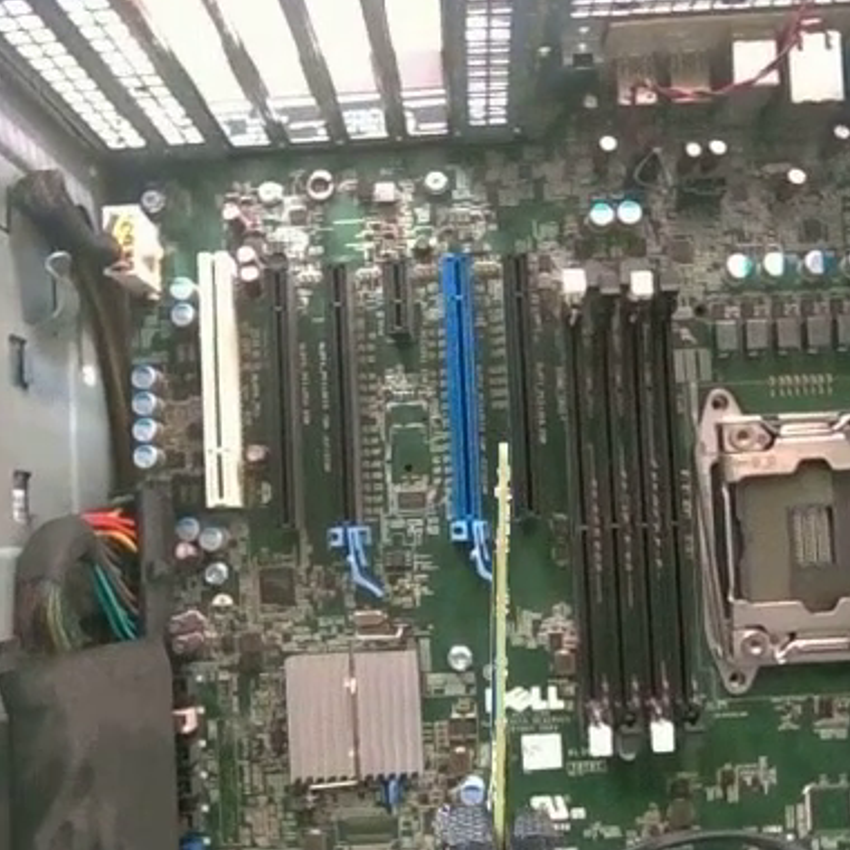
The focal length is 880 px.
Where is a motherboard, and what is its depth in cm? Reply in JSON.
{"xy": [752, 325], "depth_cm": 29.9}
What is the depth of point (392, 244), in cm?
30.8
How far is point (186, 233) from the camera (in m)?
0.309
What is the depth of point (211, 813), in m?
0.301
